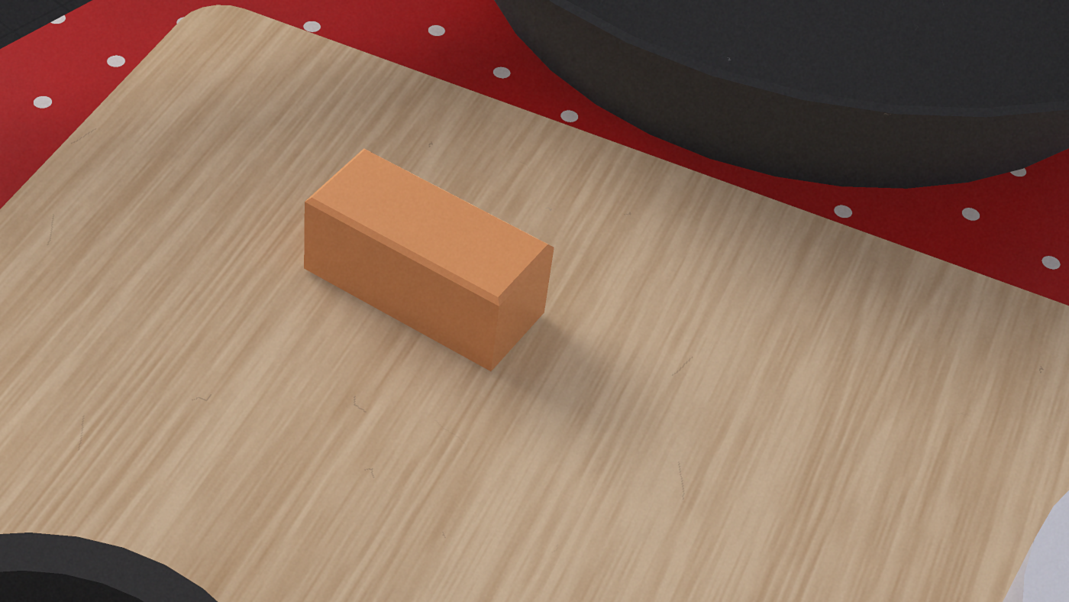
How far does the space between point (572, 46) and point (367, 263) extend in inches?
3.13

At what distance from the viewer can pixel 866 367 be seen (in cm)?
41.5

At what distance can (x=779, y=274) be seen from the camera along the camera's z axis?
43.2 cm

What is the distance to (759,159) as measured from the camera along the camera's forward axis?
44.9cm

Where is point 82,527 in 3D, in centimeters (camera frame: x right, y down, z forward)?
(-9.0, 4.5, 36.4)

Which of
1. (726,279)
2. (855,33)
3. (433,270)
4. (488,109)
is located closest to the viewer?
(433,270)

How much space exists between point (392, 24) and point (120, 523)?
17.2 cm

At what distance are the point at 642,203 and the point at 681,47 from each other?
58mm

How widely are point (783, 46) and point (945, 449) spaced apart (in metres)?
0.134

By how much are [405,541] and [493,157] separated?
117 mm

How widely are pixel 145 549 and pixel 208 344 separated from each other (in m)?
0.055

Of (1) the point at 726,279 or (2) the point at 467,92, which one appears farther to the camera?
(2) the point at 467,92

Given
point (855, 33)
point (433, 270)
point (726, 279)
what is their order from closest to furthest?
point (433, 270) → point (726, 279) → point (855, 33)

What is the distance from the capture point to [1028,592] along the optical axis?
1.040 ft

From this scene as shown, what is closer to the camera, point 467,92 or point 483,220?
point 483,220

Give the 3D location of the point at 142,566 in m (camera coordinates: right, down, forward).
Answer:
(-0.065, 0.044, 0.303)

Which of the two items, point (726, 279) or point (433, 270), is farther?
point (726, 279)

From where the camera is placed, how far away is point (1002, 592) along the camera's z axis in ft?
1.233

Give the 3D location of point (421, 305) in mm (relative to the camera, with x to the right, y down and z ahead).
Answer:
(-25, 1, 401)

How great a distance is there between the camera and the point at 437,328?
0.403m

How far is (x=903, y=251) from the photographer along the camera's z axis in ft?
1.449

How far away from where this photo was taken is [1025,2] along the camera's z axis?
510 mm

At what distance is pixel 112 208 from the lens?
0.425 meters
